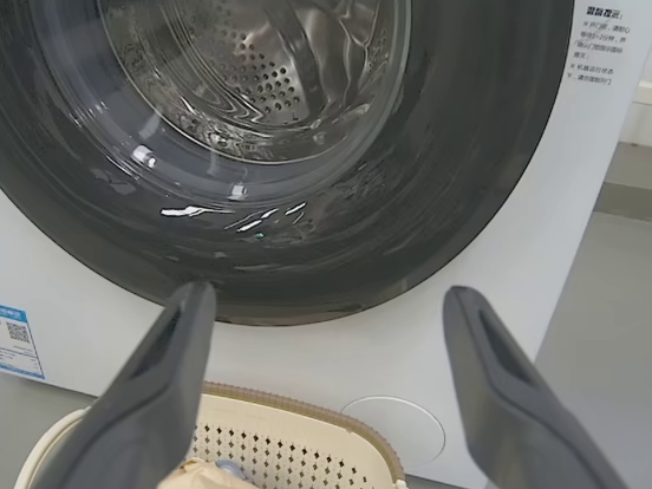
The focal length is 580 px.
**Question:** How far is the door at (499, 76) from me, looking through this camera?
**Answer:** Depth: 337 millimeters.

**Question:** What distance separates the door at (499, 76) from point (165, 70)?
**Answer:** roughly 273 millimeters

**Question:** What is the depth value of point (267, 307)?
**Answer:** 469 millimeters from the camera.

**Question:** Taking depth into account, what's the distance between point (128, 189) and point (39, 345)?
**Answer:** About 262 millimeters, straight-line.

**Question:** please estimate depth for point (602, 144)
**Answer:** 384 millimeters.

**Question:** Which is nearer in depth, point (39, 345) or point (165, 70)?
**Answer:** Point (165, 70) is closer to the camera.

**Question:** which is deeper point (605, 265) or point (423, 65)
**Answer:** I think point (605, 265).

